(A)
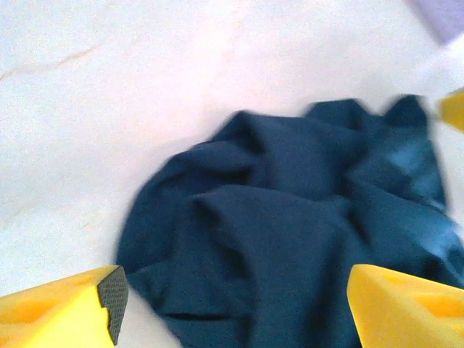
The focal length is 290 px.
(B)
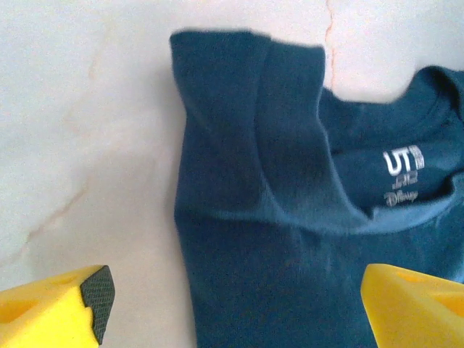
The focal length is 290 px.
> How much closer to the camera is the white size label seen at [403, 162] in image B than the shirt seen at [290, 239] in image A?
2.7 centimetres
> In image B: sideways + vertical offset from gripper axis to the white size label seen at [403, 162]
8.2 centimetres to the right and 1.7 centimetres up
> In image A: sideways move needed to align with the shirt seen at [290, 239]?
3.2 centimetres to the right
